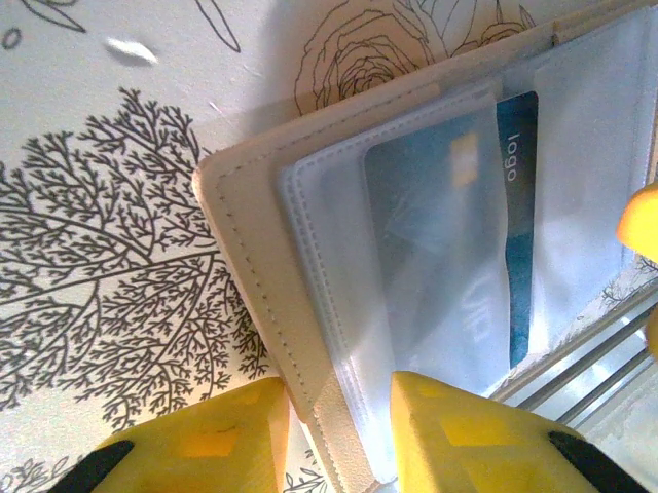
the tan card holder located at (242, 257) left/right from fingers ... Left: 1.8 centimetres.
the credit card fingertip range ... 6.8 centimetres.
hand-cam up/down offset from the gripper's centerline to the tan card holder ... Up: 3.9 centimetres.
